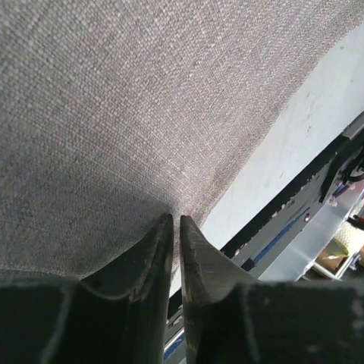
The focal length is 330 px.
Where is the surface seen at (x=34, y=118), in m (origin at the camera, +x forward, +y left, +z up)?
(0.074, 0.034, 0.015)

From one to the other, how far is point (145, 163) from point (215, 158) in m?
0.044

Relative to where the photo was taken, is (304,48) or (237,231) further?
(237,231)

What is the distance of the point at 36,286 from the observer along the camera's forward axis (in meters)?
0.033

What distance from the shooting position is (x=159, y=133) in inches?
4.34

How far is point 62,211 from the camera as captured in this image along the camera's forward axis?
9.7cm

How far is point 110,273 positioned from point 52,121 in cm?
4.0

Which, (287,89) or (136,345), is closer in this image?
(136,345)

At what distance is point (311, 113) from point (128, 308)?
0.718 ft

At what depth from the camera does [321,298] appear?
1.29 inches

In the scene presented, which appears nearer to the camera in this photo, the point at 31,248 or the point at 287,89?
the point at 31,248

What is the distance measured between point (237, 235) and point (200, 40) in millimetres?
189

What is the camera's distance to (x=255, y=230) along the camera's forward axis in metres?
0.281

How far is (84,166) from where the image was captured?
0.093 meters

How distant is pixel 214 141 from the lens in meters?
0.139

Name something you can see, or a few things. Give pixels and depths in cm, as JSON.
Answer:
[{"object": "cloth", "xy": [39, 129], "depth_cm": 7.6}]

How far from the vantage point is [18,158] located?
7.6cm

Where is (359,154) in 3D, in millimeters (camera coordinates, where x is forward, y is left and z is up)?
(409, -220, 34)
